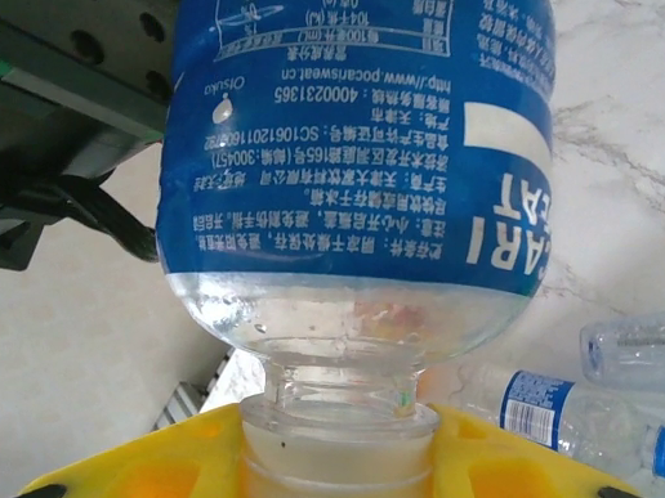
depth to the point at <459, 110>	7.3 centimetres
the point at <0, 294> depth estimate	55.3 centimetres
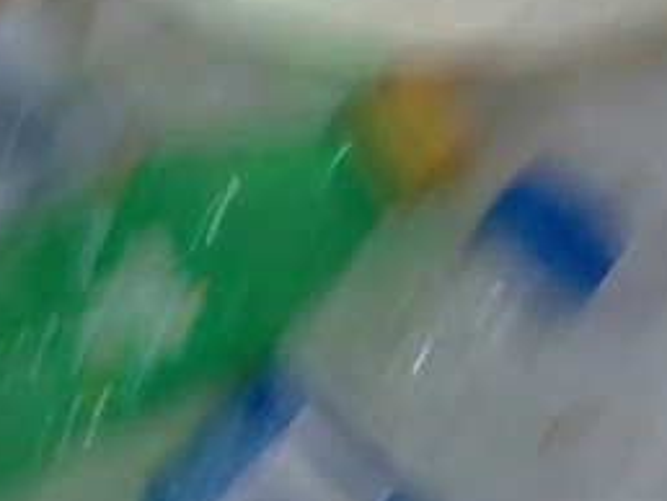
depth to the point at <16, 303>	22.4 centimetres
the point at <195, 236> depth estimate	21.8 centimetres
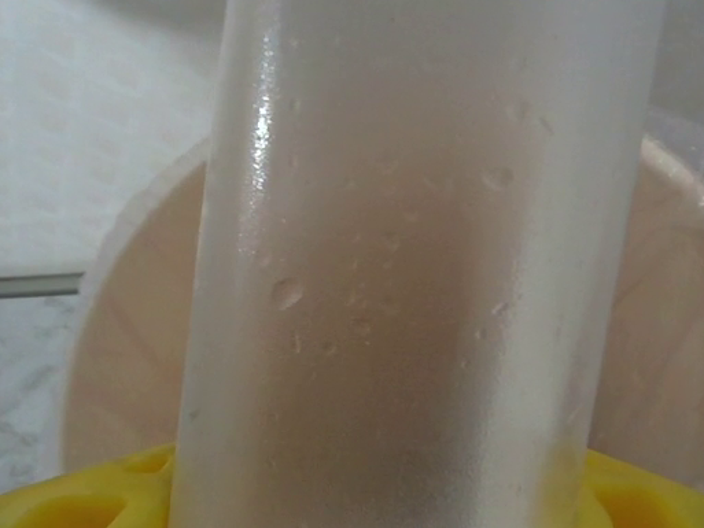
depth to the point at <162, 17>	35.7 centimetres
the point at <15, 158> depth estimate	50.0 centimetres
